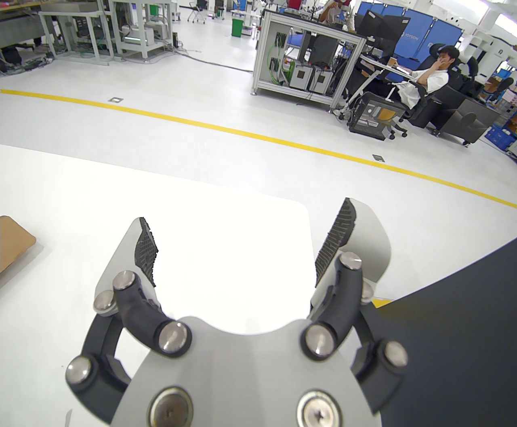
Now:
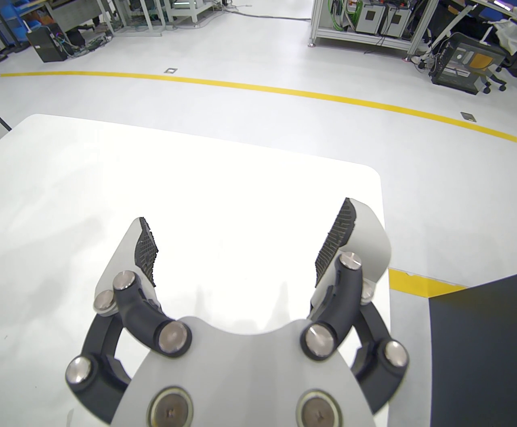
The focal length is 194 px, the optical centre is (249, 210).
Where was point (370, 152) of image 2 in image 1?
[304, 186]
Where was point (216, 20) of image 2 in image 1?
[166, 59]
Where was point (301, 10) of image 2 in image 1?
[244, 63]
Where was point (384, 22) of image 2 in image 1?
[311, 81]
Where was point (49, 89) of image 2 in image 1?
out of view
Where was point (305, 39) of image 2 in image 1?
[248, 87]
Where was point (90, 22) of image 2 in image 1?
[31, 42]
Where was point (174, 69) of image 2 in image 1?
[119, 99]
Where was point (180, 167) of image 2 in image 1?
[119, 200]
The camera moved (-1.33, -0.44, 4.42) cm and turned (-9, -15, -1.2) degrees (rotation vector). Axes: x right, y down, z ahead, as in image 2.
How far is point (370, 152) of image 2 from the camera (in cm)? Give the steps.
Match in image 1: (304, 186)
Lens distortion: too large to triangulate
Depth by eye ≈ 129.0 cm
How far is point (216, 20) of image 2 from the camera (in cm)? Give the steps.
Match in image 1: (166, 59)
Lens distortion: too large to triangulate
Depth by eye ≈ 288.8 cm
